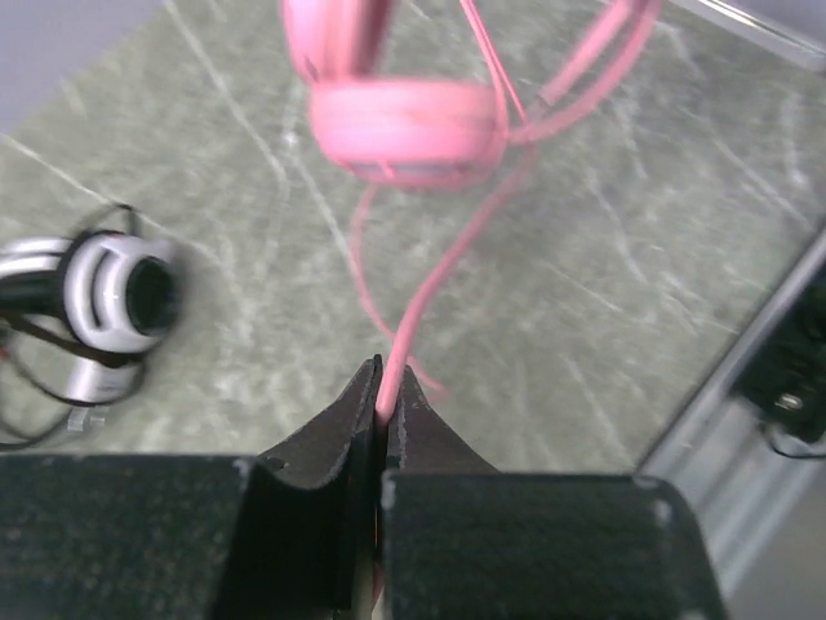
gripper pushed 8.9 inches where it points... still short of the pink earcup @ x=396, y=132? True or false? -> false
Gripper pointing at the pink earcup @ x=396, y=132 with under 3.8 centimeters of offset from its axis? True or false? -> true
